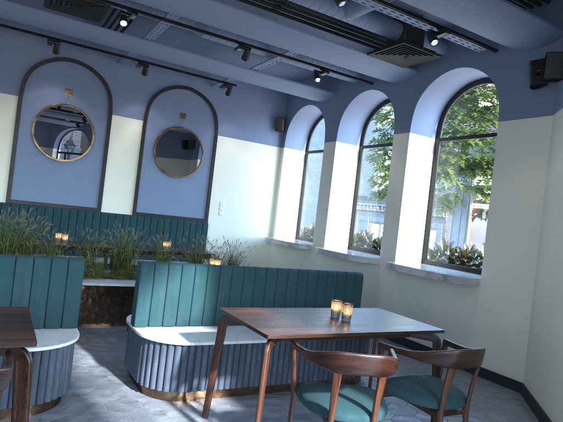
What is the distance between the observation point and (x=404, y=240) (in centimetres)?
637

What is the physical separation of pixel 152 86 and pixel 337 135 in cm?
309

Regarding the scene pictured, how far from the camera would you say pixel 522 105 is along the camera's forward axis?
4969mm

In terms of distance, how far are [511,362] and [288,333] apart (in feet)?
10.0

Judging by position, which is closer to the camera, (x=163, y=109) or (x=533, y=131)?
(x=533, y=131)

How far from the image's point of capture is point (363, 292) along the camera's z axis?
6.75m

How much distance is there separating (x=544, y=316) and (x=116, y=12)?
6.24 m

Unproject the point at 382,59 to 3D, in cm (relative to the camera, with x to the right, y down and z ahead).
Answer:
(122, -183, 587)

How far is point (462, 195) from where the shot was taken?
6.09 metres

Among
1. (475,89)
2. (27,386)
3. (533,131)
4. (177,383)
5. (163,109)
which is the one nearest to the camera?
(27,386)

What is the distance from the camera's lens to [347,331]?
3043 mm

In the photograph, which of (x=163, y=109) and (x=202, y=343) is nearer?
(x=202, y=343)

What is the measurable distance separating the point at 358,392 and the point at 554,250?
8.02 ft

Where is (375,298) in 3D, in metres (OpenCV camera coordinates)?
(1.26, 1.17, 6.54)

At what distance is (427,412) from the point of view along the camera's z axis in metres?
2.88

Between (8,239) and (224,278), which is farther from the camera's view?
(8,239)

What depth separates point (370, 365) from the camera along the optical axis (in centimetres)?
243

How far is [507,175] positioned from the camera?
5.03m

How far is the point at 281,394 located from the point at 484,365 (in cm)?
238

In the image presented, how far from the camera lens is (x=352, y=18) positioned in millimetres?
5145

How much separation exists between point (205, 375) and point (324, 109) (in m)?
5.48

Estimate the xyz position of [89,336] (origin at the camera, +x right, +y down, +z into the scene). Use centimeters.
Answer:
(-192, 126, 488)

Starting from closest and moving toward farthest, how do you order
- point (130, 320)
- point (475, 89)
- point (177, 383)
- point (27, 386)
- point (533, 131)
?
point (27, 386) < point (177, 383) < point (130, 320) < point (533, 131) < point (475, 89)
